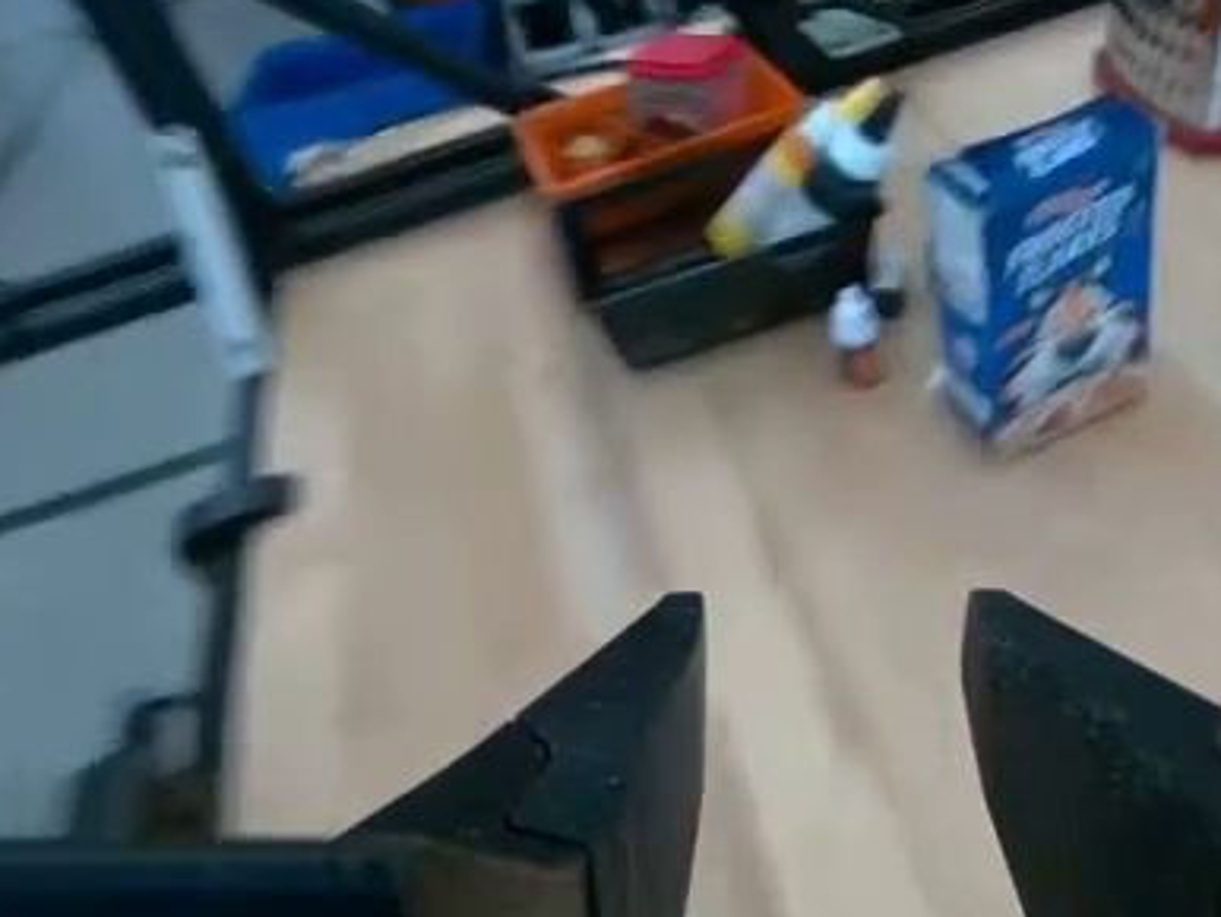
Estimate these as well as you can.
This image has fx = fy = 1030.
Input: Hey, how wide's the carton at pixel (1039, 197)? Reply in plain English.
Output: The estimated width of the carton at pixel (1039, 197) is 3.3 in.
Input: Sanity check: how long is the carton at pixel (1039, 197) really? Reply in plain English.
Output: At its longest, the carton at pixel (1039, 197) measures roughly 5.0 in.
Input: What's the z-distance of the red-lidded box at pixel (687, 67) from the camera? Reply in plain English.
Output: The red-lidded box at pixel (687, 67) is at a depth of 22.5 in.
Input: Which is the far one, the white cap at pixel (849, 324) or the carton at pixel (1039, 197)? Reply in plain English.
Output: Ranking the white cap at pixel (849, 324) and the carton at pixel (1039, 197) by depth, the farther comes out as the white cap.
